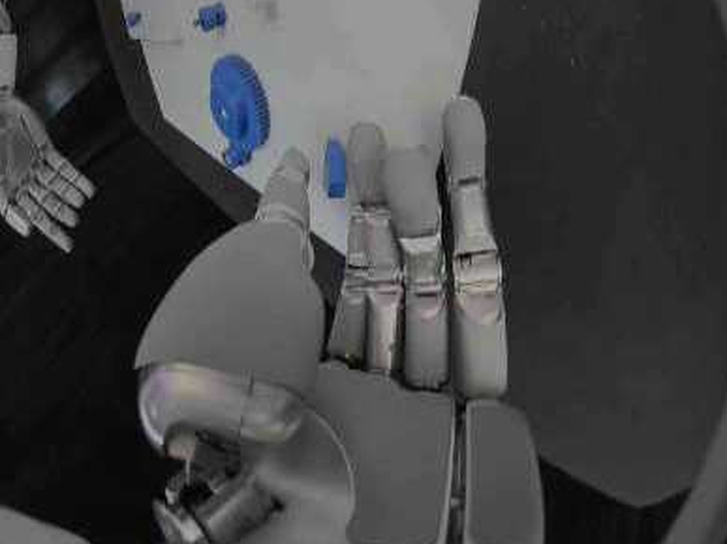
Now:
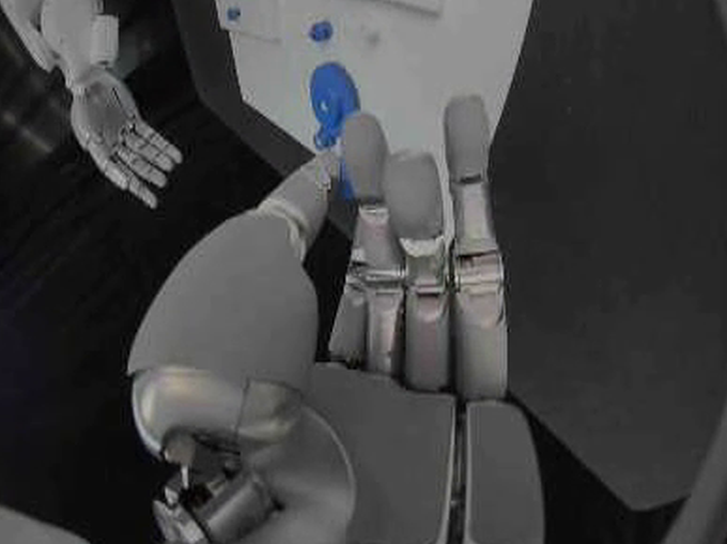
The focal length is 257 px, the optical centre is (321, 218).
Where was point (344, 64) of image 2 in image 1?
[241, 54]
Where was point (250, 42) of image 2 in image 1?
[158, 49]
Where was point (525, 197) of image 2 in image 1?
[500, 202]
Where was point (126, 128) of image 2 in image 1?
[38, 161]
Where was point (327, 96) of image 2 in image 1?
[226, 101]
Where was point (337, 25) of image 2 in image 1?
[229, 3]
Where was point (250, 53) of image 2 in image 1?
[159, 63]
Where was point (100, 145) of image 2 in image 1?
[1, 185]
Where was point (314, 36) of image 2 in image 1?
[209, 25]
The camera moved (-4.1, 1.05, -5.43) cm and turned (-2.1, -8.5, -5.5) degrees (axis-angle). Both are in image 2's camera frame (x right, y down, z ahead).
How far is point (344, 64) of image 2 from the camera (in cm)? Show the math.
Match in image 1: (241, 54)
Lens distortion: too large to triangulate
Estimated depth ~ 21.4 cm
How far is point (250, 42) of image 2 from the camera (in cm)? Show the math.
Match in image 1: (158, 49)
Lens distortion: too large to triangulate
Estimated depth ~ 31.1 cm
